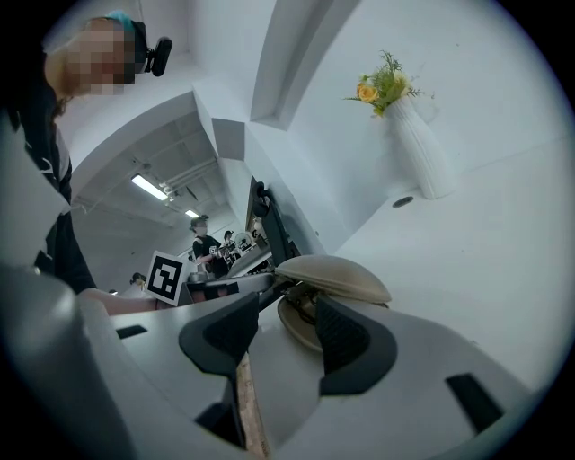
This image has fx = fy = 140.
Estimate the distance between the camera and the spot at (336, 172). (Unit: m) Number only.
0.60
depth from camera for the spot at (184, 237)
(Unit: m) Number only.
3.84
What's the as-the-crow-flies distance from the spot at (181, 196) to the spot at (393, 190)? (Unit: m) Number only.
4.07
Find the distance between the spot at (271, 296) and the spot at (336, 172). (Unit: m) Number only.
0.64
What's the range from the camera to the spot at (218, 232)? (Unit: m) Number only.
4.69
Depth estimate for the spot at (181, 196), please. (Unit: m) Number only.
2.96
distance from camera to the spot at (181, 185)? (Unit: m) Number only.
2.57
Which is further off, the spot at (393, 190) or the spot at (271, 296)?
spot at (271, 296)
